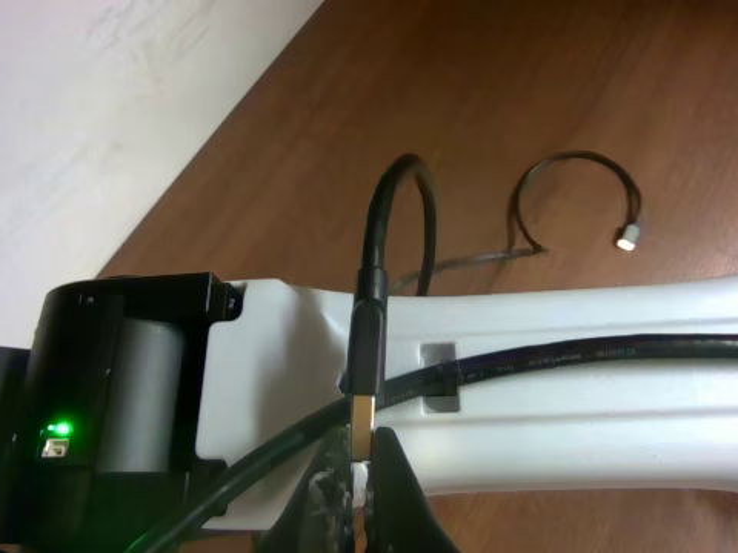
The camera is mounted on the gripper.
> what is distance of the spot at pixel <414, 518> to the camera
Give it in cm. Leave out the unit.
6
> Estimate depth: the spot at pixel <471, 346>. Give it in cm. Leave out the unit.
12
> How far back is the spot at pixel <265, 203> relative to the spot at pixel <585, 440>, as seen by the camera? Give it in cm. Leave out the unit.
50
